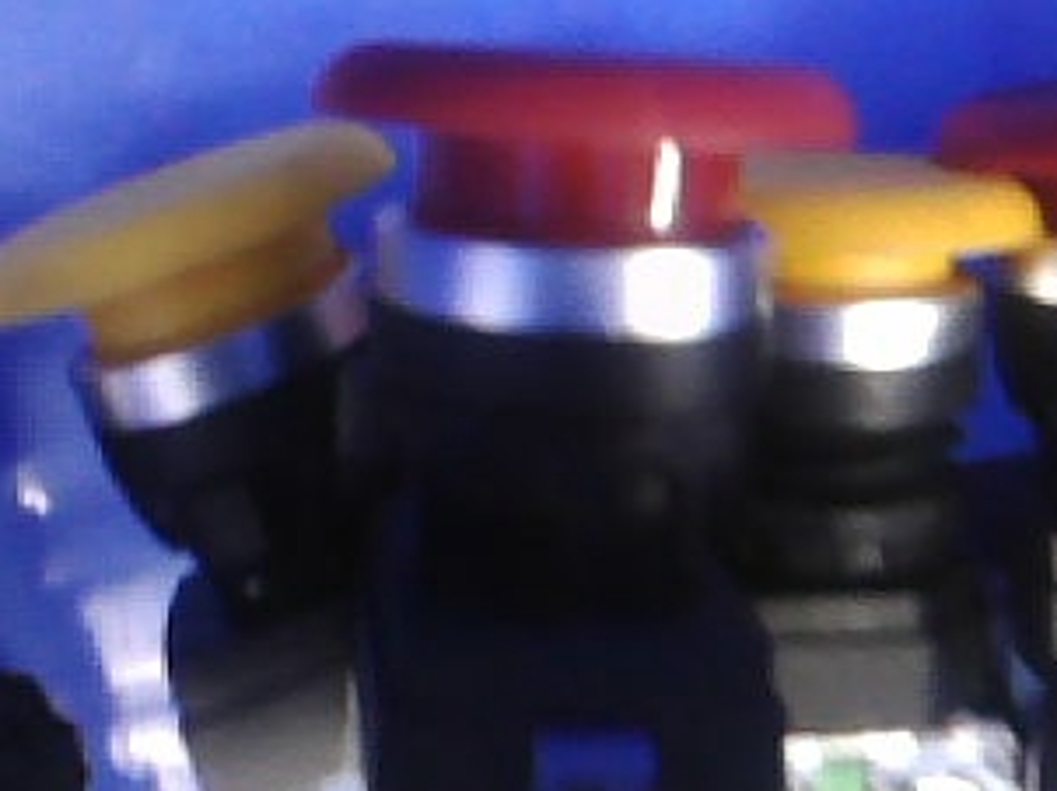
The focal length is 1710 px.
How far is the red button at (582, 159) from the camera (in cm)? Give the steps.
Actual span ≈ 1.3 cm
Edge pixels: (578, 242), (589, 57)
Span in pixels = √((589 - 578)² + (242 - 57)²) = 185 px
Distance from the camera = focal length · actual span / span in pixels = 1710 · 1.3 / 185 = 12.0 cm
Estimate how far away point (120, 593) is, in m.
0.181
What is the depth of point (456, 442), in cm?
12.4
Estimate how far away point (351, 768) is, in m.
0.153
